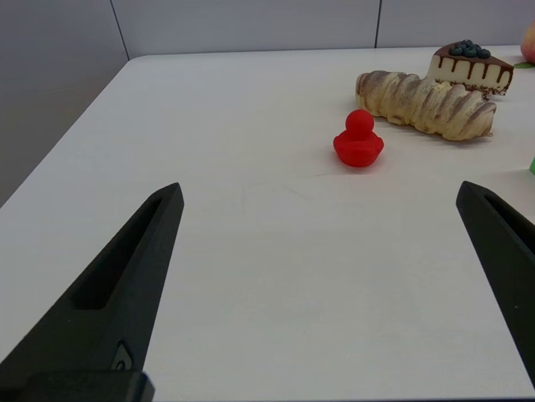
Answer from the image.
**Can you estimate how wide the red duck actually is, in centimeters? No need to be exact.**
4cm.

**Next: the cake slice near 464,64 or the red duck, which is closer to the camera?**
The red duck.

